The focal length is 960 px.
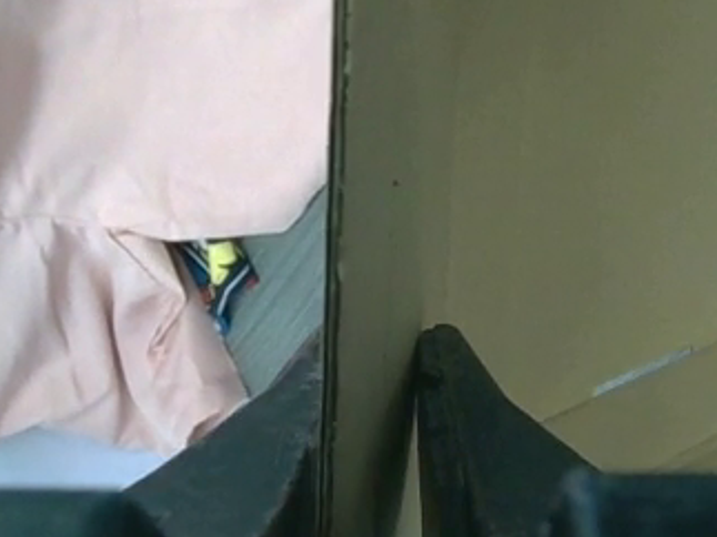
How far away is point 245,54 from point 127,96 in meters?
0.08

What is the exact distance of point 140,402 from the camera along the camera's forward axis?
0.70m

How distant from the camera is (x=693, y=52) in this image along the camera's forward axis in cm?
26.3

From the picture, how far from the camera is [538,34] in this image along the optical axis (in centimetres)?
22.3

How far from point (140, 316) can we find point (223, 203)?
0.14 metres

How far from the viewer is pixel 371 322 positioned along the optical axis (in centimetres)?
11.4

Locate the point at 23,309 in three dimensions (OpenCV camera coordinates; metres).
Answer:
(-0.216, 0.026, 0.631)

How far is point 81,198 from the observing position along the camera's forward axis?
583 mm

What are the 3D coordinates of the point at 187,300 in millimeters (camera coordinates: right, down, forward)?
(-110, 20, 631)

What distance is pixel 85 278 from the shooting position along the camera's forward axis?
0.64m

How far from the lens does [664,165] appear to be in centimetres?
27.8

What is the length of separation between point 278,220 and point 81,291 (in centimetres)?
17.2

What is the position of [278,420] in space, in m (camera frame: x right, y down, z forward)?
(-0.008, 0.015, 0.098)

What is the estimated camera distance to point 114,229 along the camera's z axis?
0.59 metres

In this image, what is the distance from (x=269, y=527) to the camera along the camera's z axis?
68mm

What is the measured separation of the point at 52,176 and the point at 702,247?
39.6cm
